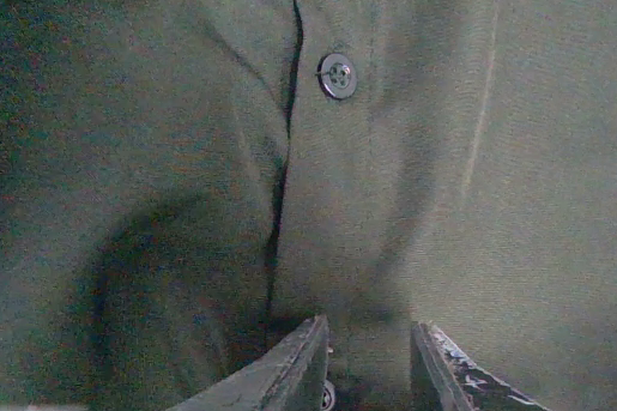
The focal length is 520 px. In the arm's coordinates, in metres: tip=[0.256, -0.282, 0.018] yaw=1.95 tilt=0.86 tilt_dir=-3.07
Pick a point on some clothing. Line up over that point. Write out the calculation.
Clothing: pixel (579, 187)
Spot straight below the gripper: (364, 336)
Offset right in the image ≈ 0.075 m
Offset up in the image ≈ 0.045 m
Image right, in the arm's axes = (cos(yaw), sin(yaw)) = (cos(1.95), sin(1.95)) = (-0.370, 0.929)
Image up, in the arm's axes = (-sin(yaw), cos(yaw)) = (-0.929, -0.370)
Move = offset right * image right + offset up * image up = 0.075 * (-0.370, 0.929) + 0.045 * (-0.929, -0.370) = (-0.070, 0.053) m
Goal = tip + move = (0.256, -0.282) + (-0.070, 0.053) = (0.186, -0.229) m
Distance to move = sqrt((-0.070)^2 + 0.053^2) = 0.088 m
Lined up to begin with (within 0.02 m)? 0.088 >= 0.02, so no
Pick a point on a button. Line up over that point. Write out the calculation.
Button: pixel (338, 80)
Spot straight below the gripper: (364, 336)
Offset right in the image ≈ -0.008 m
Offset up in the image ≈ 0.072 m
Image right, in the arm's axes = (cos(yaw), sin(yaw)) = (cos(1.95), sin(1.95)) = (-0.370, 0.929)
Image up, in the arm's axes = (-sin(yaw), cos(yaw)) = (-0.929, -0.370)
Move = offset right * image right + offset up * image up = -0.008 * (-0.370, 0.929) + 0.072 * (-0.929, -0.370) = (-0.064, -0.034) m
Goal = tip + move = (0.256, -0.282) + (-0.064, -0.034) = (0.192, -0.316) m
Distance to move = sqrt((-0.064)^2 + (-0.034)^2) = 0.072 m
Lined up to begin with (within 0.02 m)? 0.072 >= 0.02, so no
